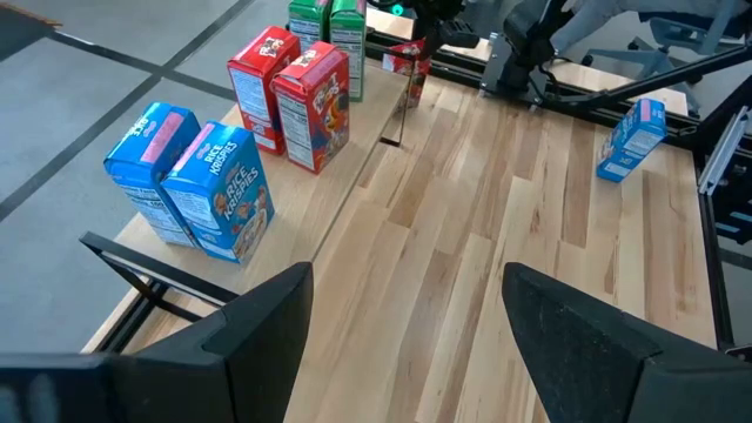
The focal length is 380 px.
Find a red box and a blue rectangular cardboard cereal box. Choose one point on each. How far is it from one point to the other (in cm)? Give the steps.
Red box: pixel (311, 84), depth ≈ 35.4 cm
Blue rectangular cardboard cereal box: pixel (145, 154), depth ≈ 29.3 cm
Offset across the image ≈ 14.1 cm
Depth offset = 35.4 - 29.3 = 6.1 cm
Straight-line distance = sqrt(offset across the image^2 + depth offset^2) = sqrt(14.1^2 + 6.1^2) = 15.4 cm
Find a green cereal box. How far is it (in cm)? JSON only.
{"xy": [348, 29], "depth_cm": 42.8}
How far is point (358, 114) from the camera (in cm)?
51.3
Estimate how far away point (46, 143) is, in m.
1.67
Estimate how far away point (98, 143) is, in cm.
169.3
